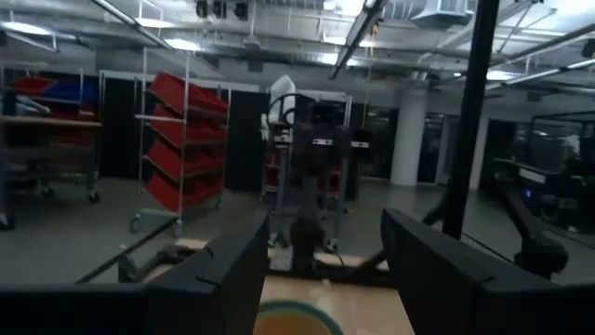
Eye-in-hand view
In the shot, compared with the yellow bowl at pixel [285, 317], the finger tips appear higher.
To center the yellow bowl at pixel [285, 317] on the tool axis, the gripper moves 1.3 in to the left and 11.9 in down.
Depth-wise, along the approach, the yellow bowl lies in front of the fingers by 9.8 in.
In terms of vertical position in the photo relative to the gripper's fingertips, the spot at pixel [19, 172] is further up.
